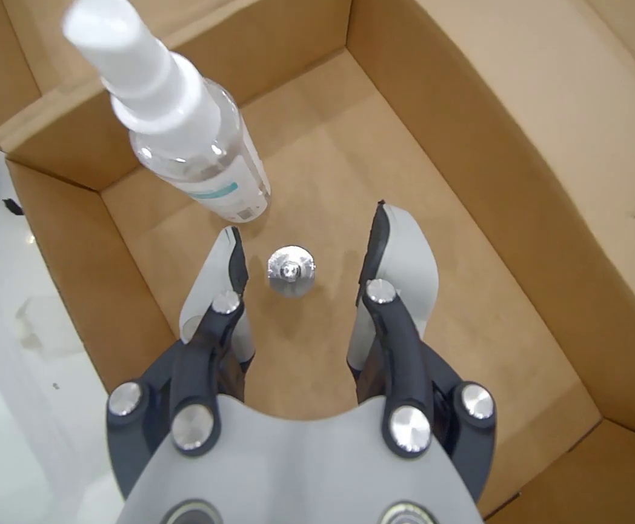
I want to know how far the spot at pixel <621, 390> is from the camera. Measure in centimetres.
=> Depth: 16.0 centimetres.
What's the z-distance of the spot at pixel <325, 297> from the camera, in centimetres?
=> Roughly 18.6 centimetres.
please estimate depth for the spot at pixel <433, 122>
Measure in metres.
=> 0.166 metres from the camera.
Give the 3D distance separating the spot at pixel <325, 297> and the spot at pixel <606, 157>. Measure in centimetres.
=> Straight line: 17.3 centimetres.
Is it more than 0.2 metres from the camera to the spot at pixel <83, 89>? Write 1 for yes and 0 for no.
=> 0
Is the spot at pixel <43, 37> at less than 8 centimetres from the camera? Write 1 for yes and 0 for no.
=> 0
